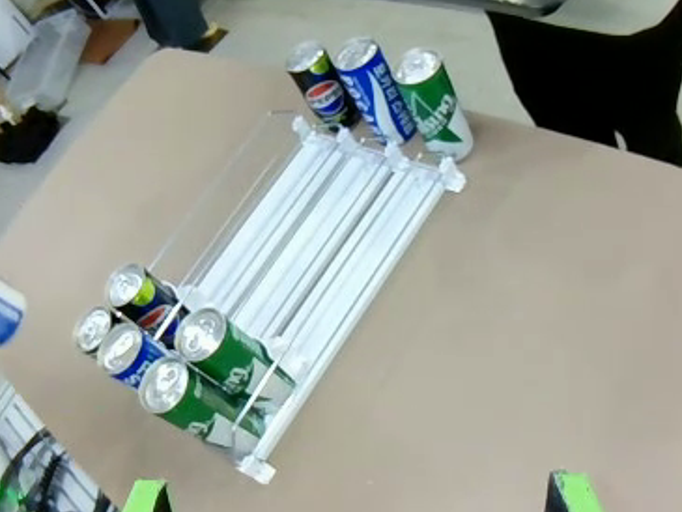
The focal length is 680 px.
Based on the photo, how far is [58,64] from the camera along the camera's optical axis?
319.8 cm

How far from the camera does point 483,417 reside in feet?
1.893

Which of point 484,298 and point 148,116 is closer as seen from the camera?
point 484,298

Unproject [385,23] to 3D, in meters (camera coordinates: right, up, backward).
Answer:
(0.160, 0.861, -2.418)

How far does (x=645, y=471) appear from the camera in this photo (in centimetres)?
49.2

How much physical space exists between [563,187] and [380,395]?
279 millimetres

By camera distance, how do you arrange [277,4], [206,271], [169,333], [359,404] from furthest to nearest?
[277,4] > [206,271] > [169,333] > [359,404]

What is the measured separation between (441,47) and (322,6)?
67.9cm

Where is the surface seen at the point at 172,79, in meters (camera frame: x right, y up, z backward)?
(-0.285, 0.298, -1.102)

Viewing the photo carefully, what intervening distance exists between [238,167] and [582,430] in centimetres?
56.1

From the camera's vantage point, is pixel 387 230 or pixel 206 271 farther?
pixel 206 271

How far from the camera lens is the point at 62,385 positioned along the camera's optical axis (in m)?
0.825

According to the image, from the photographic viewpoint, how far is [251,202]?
84.6cm

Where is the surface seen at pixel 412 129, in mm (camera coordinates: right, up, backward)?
(81, 146, -773)

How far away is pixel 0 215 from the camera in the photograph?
9.715 ft

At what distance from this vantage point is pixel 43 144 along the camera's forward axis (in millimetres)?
3076

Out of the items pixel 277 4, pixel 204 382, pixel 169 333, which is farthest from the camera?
pixel 277 4

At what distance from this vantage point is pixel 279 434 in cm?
64.9

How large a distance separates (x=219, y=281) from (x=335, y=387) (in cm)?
21.4

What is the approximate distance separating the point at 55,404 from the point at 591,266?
0.661m

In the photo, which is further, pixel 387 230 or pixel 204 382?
pixel 387 230

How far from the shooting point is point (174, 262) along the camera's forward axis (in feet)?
2.794

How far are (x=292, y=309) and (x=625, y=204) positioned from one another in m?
0.359
